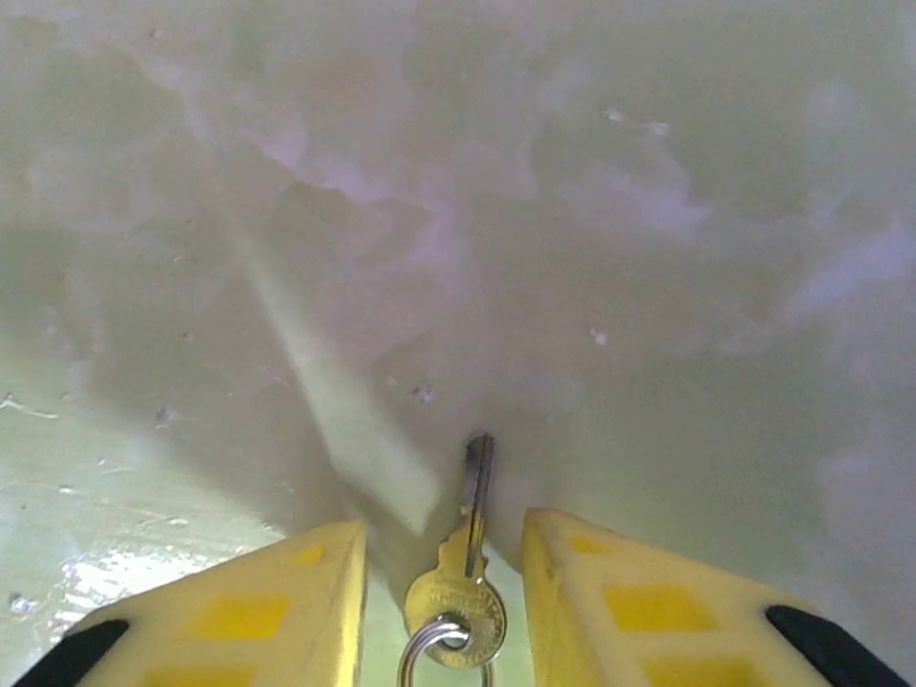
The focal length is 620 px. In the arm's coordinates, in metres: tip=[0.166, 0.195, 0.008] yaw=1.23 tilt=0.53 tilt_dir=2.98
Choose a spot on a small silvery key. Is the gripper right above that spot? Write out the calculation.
Small silvery key: pixel (465, 560)
Where the gripper would land: (446, 546)
Gap right in the image: about 0.003 m
Gap up in the image: about -0.002 m
Image right, in the arm's axes = (cos(yaw), sin(yaw)) = (cos(1.23), sin(1.23)) = (0.334, 0.942)
Image up, in the arm's axes = (-sin(yaw), cos(yaw)) = (-0.942, 0.334)
Move = gap right * image right + gap up * image up = 0.003 * (0.334, 0.942) + (-0.002) * (-0.942, 0.334) = (0.003, 0.002) m
Target = tip + move = (0.166, 0.195) + (0.003, 0.002) = (0.169, 0.197) m
Length of the move = sqrt(0.003^2 + 0.002^2) = 0.004 m
Lined up (within 0.02 m)? 0.004 < 0.02, so yes
